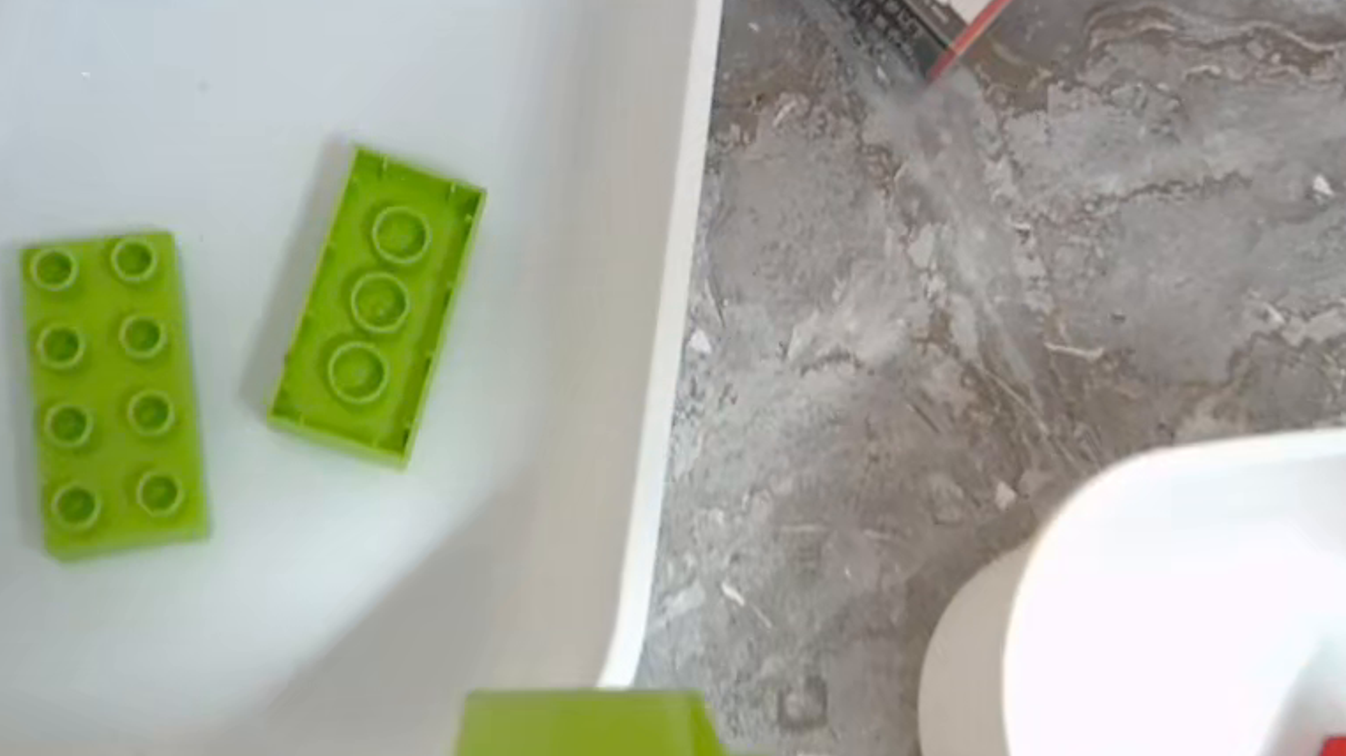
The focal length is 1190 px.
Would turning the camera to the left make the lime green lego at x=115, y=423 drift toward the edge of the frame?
no
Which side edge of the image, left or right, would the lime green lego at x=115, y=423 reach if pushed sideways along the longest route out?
right
